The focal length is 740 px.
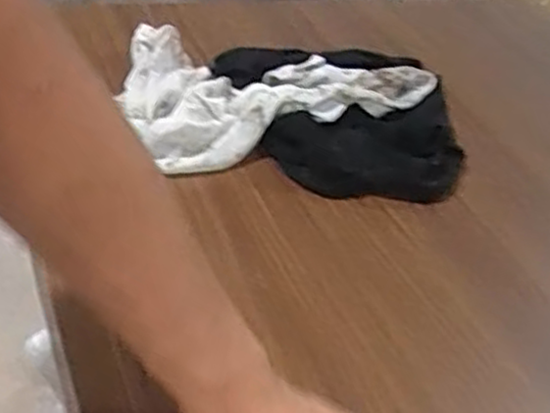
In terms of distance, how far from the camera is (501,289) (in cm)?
54.9

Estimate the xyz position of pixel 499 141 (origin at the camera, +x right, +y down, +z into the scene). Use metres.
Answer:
(0.211, -0.061, 0.702)

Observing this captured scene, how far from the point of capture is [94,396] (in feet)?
1.337

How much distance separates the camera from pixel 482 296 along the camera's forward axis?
53.8 centimetres

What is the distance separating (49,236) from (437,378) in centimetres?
26.5

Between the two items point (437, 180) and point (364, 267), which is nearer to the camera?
point (364, 267)

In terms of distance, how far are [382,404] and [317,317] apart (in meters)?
0.073

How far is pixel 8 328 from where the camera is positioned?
5.008 ft

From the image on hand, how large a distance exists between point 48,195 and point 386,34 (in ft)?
1.977

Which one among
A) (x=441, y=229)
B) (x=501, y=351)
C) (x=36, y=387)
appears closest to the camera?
(x=501, y=351)

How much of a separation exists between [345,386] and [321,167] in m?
0.195

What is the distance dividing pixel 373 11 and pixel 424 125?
23.5cm

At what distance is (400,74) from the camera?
69.1 cm

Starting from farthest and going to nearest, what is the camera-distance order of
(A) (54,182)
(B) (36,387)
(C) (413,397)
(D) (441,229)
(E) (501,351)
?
1. (B) (36,387)
2. (D) (441,229)
3. (E) (501,351)
4. (C) (413,397)
5. (A) (54,182)

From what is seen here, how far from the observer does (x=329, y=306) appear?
500 mm

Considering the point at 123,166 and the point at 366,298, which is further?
the point at 366,298

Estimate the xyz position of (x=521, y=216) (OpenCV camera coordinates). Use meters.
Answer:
(0.205, 0.008, 0.625)

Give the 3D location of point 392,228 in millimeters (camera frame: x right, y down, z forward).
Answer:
(91, 16, 577)

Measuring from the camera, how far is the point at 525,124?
2.437 feet

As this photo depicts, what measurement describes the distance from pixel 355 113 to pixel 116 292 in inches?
15.00

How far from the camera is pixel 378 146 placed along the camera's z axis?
0.612 metres

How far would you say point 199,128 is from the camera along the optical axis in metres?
0.579

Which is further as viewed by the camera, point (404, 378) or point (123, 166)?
point (404, 378)
